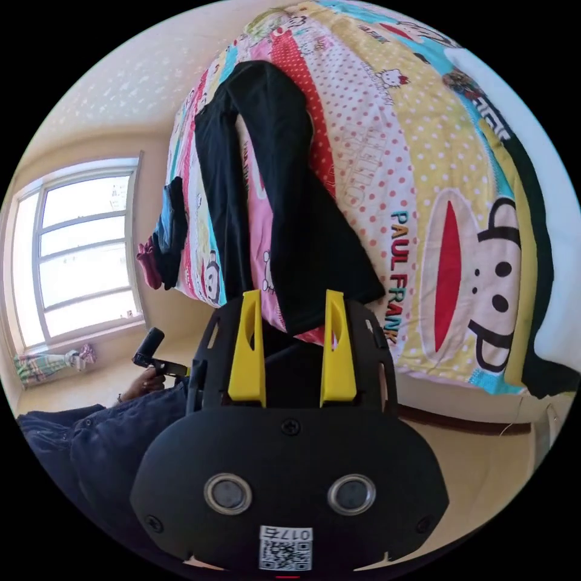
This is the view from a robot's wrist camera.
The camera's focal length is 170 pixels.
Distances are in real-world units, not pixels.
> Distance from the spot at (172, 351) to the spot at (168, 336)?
202 mm
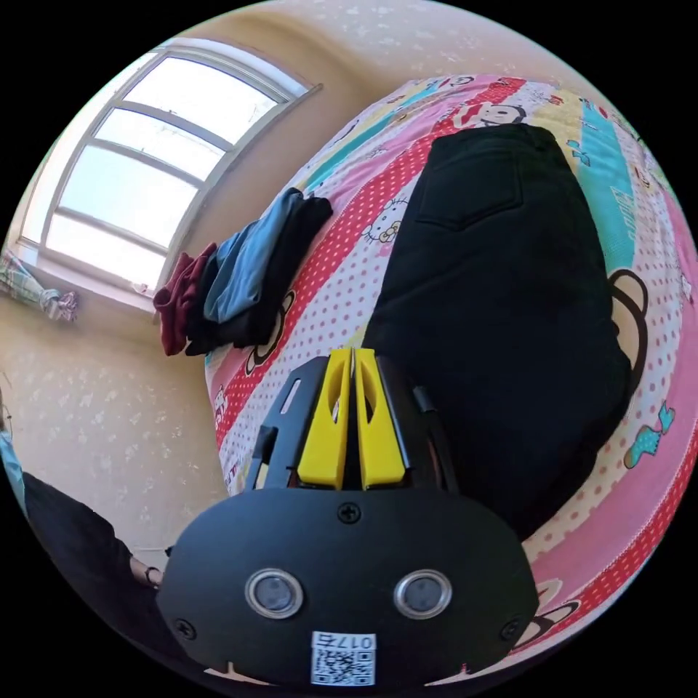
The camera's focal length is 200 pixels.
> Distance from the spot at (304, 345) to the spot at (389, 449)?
273 mm
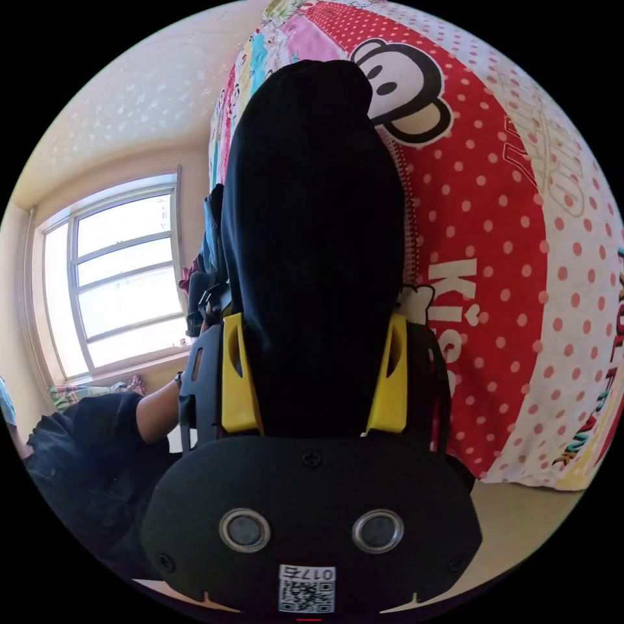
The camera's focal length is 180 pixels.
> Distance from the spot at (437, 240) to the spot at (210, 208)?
764 mm
